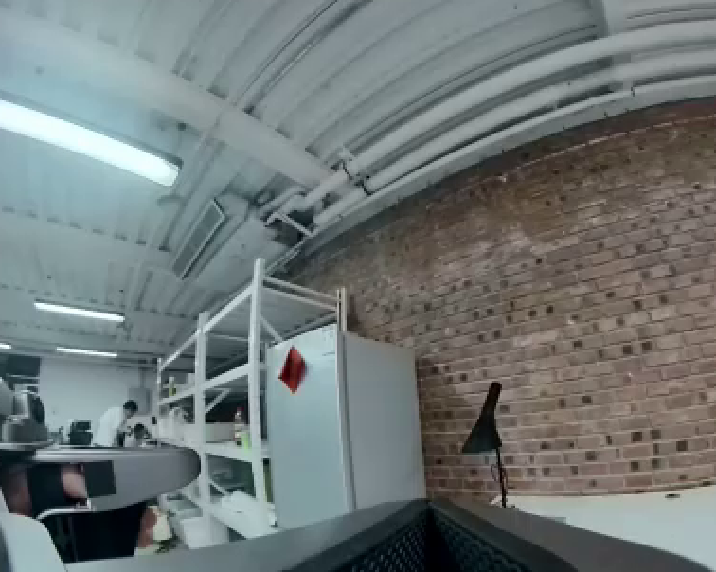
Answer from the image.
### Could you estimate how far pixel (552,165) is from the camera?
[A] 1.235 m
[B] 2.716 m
A

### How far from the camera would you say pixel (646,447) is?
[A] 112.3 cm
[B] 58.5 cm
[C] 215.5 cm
B

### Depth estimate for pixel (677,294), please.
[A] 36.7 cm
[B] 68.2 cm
B

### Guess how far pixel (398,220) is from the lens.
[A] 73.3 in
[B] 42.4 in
A

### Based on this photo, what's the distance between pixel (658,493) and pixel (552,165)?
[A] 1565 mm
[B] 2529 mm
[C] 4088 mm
A

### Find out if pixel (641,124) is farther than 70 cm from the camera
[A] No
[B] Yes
B

